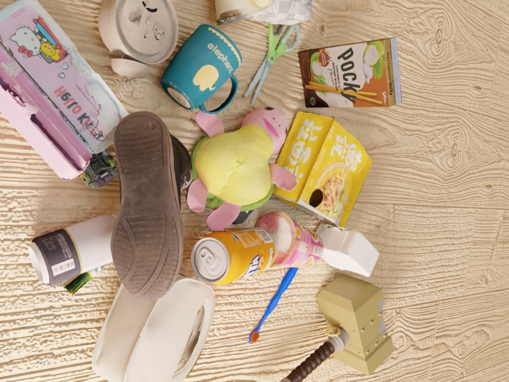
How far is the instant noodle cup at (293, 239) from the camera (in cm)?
86.4
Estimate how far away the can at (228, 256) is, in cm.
76.5
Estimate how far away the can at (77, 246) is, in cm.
64.5
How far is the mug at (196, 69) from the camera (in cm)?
71.4
